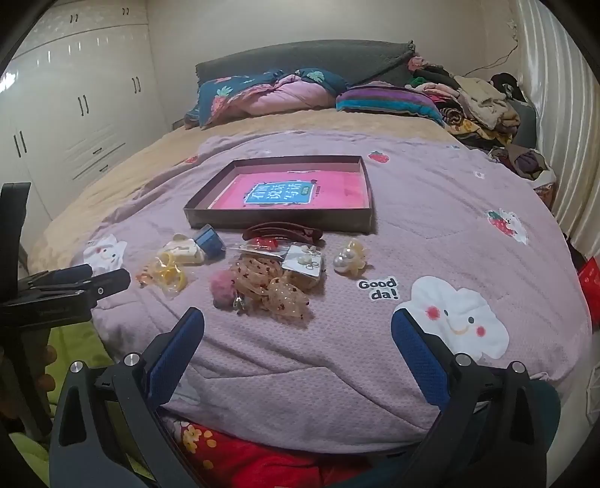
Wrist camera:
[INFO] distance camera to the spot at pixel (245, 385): 8.0 inches.
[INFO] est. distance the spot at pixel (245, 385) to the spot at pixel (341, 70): 88.1 inches.
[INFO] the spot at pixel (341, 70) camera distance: 62.2 inches.
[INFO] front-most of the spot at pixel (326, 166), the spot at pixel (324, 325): The spot at pixel (324, 325).
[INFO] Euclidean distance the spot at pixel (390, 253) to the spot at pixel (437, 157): 17.4 inches.
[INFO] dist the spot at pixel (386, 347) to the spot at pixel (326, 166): 15.8 inches.
